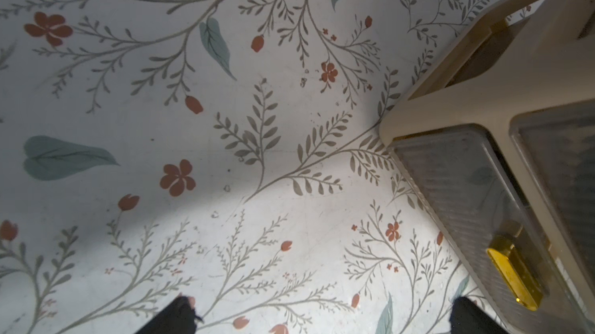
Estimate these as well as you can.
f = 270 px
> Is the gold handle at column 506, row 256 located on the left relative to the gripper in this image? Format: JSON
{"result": false}
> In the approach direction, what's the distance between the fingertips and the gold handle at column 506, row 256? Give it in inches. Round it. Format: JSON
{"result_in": 2}
